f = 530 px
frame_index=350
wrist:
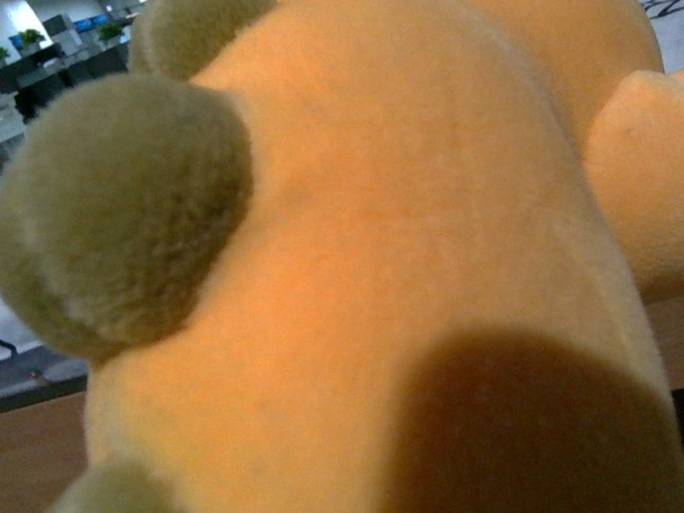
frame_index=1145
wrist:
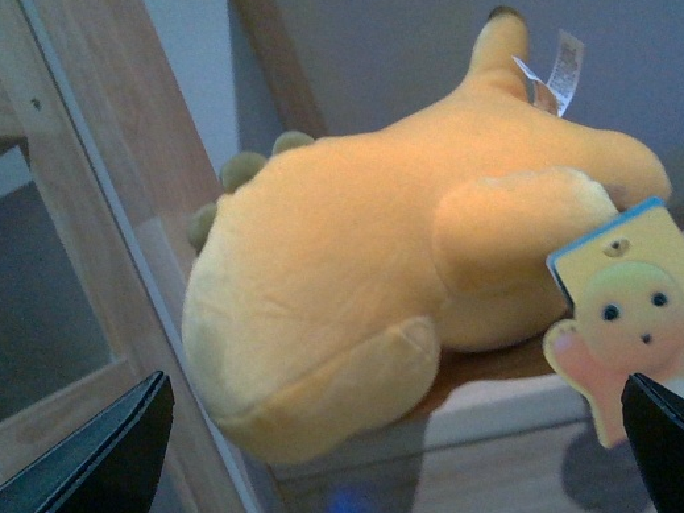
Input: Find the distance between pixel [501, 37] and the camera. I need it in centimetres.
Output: 27.2
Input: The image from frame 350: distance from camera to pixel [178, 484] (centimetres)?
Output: 5.8
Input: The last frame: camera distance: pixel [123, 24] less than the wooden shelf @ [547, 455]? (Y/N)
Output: N.
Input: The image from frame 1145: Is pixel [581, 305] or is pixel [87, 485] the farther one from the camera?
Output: pixel [581, 305]
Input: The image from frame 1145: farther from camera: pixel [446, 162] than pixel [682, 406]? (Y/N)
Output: Y.
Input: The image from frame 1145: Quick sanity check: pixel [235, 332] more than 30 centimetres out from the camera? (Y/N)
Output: N.
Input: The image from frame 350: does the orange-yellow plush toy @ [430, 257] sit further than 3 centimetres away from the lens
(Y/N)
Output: Y.
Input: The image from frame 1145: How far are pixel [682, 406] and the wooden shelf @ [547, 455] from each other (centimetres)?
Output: 12.9
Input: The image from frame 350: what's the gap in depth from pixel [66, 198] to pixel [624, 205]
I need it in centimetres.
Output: 4.3
